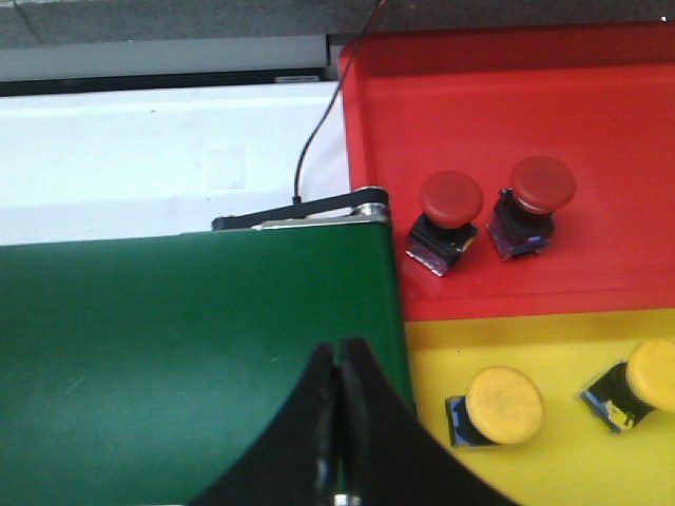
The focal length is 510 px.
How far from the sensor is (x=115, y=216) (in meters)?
0.399

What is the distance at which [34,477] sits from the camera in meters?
0.252

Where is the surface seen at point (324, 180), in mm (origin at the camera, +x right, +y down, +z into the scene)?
(-13, -49, 414)

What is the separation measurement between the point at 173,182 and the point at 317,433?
370 mm

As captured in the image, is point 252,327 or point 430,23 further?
point 430,23

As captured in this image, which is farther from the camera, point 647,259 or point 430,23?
point 430,23

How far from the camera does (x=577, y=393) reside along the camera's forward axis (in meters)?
0.329

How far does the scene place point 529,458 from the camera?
1.024 feet

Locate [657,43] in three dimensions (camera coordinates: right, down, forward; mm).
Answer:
(267, -167, 439)

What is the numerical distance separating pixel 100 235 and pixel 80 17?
0.161 metres

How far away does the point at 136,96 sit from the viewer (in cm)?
46.0

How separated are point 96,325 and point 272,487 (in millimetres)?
257

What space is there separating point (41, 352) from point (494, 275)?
28.5 cm

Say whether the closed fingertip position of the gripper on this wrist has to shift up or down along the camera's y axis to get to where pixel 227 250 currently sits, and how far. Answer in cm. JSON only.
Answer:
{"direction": "up", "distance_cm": 2.7}

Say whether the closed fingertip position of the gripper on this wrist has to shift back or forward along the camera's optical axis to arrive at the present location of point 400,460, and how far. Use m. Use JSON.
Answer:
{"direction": "back", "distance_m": 0.048}

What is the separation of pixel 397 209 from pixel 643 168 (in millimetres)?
199

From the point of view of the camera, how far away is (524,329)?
1.106ft

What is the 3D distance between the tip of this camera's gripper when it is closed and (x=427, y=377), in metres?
0.232

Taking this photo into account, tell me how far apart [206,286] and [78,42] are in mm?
245

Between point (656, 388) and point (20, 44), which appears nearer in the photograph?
point (656, 388)

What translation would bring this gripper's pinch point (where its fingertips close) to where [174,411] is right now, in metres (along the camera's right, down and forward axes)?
(-0.085, 0.055, 0.148)

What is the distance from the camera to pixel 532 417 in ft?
0.825

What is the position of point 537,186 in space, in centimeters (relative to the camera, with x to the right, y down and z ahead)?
(11.8, -3.4, 31.3)

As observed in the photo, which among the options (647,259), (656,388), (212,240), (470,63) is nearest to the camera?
(656,388)

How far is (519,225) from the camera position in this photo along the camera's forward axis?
34.1 cm

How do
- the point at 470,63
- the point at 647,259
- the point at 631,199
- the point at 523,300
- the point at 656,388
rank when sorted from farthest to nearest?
the point at 470,63
the point at 631,199
the point at 647,259
the point at 523,300
the point at 656,388

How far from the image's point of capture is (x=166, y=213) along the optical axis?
0.400 metres
